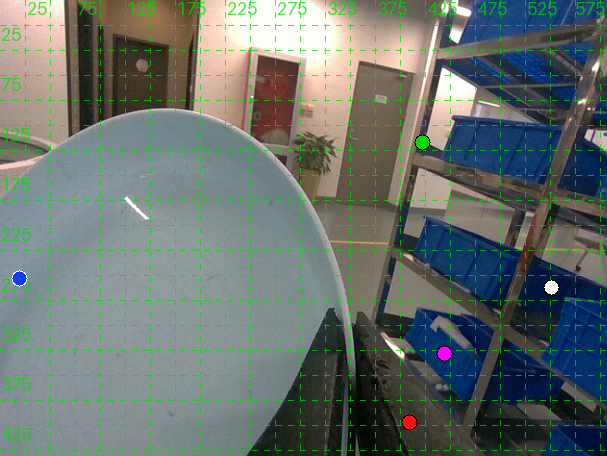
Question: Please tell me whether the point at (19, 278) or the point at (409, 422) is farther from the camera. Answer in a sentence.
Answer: Checking the point at (19, 278) against the point at (409, 422), the farther from the camera turns out to be the point at (19, 278).

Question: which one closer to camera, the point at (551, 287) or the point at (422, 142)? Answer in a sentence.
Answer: Checking the point at (551, 287) against the point at (422, 142), the one with less depth is the point at (551, 287).

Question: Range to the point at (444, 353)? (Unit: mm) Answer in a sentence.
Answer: Looking through the camera, the point at (444, 353) is about 1582 millimeters away.

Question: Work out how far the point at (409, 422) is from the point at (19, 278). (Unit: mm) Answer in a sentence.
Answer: The actual distance between the point at (409, 422) and the point at (19, 278) is close to 159 millimeters.

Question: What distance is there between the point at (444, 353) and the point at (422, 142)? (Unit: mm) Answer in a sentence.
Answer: The actual distance between the point at (444, 353) and the point at (422, 142) is close to 910 millimeters.

